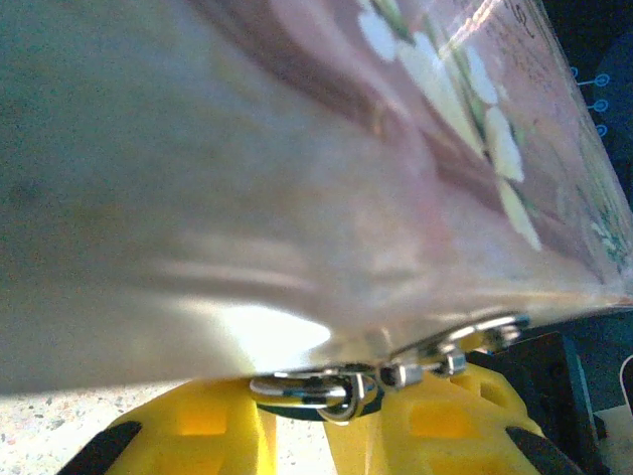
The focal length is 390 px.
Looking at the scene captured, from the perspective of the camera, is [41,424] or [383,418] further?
[41,424]

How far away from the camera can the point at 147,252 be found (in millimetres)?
32

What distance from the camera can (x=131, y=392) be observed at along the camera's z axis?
164 millimetres

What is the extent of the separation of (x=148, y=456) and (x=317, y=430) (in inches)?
9.43

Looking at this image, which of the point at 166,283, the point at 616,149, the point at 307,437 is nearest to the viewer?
the point at 166,283

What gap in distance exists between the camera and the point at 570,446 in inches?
5.41

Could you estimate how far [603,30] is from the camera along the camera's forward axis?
565 mm

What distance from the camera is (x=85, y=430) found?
0.494 ft

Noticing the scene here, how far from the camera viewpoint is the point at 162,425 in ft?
0.202

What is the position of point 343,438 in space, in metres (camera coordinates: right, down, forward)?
(0.008, 0.060, 0.117)

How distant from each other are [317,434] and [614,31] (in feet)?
2.203

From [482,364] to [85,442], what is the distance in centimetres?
15.2

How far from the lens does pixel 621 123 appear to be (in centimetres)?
55.3

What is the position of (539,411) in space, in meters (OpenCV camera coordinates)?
(0.079, 0.062, 0.138)

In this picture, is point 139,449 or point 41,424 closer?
point 139,449

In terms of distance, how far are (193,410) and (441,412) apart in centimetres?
4.3

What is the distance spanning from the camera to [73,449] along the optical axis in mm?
148
